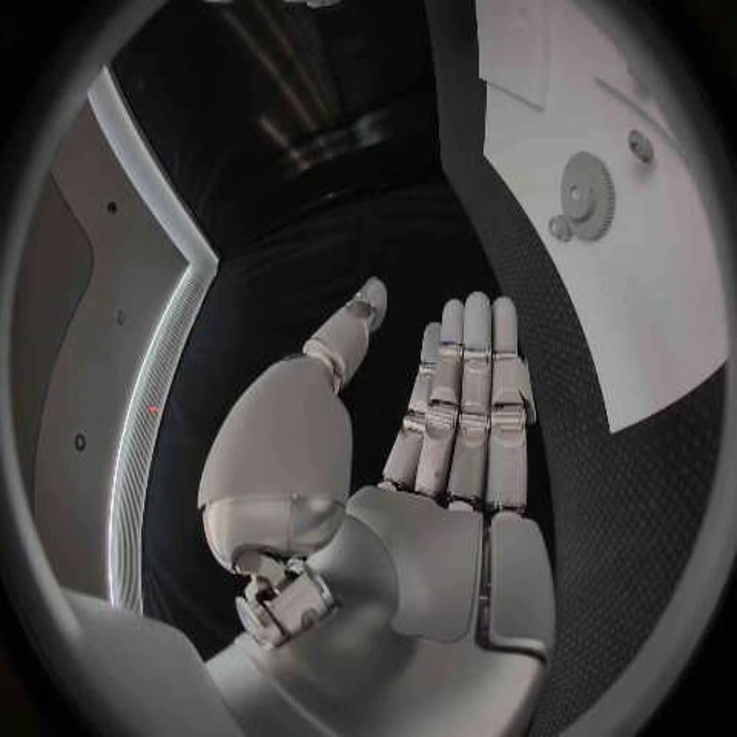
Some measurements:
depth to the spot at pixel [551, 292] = 16.5 centimetres
